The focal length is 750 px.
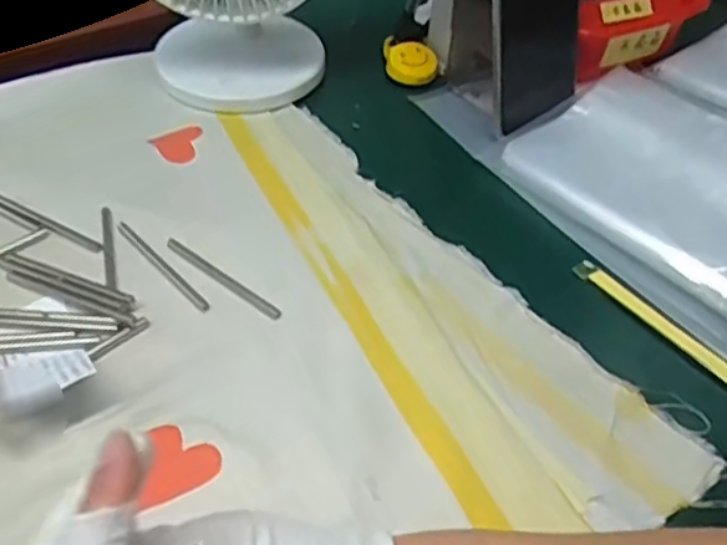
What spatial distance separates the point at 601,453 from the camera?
383mm

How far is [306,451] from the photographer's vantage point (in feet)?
1.223

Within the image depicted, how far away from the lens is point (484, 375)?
1.370 feet

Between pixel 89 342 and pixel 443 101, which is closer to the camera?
pixel 89 342

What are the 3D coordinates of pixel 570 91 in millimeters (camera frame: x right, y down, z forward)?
(158, -138, 575)

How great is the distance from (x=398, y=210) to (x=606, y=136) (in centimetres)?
16.0

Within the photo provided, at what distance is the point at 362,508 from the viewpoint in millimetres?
353

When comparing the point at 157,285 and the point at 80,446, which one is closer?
the point at 80,446

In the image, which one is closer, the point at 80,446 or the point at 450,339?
the point at 80,446

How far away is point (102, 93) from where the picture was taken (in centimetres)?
56.4

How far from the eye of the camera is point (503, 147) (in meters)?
0.539

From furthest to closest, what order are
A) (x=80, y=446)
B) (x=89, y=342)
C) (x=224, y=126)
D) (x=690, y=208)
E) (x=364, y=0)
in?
(x=364, y=0) → (x=224, y=126) → (x=690, y=208) → (x=89, y=342) → (x=80, y=446)

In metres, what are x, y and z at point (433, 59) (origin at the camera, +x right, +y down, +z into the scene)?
(0.057, -0.172, 0.608)

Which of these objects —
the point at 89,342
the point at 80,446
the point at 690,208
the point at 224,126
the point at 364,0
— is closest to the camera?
the point at 80,446

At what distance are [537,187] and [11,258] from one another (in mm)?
340

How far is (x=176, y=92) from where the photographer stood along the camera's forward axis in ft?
1.857

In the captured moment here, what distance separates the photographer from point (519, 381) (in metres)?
0.413

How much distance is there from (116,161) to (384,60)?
236 mm

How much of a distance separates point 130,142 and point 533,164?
28.4cm

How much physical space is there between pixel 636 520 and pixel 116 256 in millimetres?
325

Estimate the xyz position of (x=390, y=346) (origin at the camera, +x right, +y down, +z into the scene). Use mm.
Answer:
(16, 43, 437)

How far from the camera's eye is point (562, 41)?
563 mm

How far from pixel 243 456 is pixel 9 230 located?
22.4 centimetres
